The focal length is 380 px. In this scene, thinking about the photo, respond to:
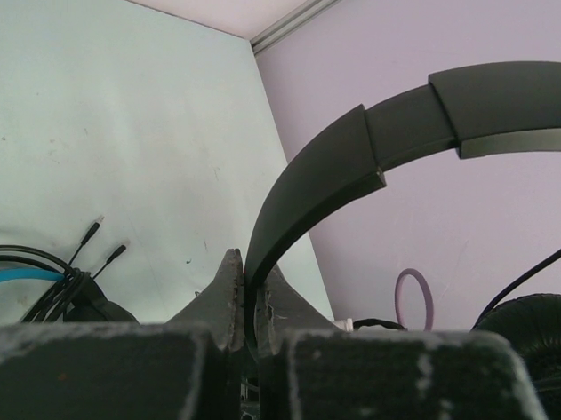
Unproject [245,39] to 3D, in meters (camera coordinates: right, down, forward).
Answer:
(-0.082, -0.402, 0.894)

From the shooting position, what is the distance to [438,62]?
739 mm

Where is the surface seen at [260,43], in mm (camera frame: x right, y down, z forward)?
(-48, -404, 926)

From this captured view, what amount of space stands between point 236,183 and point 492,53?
0.511m

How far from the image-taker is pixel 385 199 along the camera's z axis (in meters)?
0.834

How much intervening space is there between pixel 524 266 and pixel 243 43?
74.0cm

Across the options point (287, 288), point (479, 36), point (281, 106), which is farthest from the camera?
point (281, 106)

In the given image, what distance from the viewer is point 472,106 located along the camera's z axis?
0.077m

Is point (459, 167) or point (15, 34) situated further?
point (459, 167)

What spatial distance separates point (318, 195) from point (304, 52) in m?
0.880

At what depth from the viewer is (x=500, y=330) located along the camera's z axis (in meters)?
0.163

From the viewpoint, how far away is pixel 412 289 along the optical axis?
2.722 ft

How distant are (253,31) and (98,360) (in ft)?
3.131

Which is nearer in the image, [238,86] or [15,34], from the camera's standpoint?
[15,34]

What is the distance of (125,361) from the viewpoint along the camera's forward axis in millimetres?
31

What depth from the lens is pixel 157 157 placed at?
597mm

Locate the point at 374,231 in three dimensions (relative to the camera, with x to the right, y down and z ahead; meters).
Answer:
(0.207, 0.047, 0.858)

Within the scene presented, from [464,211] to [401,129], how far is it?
29.41 inches

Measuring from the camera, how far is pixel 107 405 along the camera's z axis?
0.029 meters

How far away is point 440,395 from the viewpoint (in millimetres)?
32

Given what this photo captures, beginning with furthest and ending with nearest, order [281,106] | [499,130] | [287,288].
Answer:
[281,106] > [287,288] > [499,130]

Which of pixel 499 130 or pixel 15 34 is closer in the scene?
pixel 499 130

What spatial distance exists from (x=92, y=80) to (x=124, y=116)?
0.215 feet
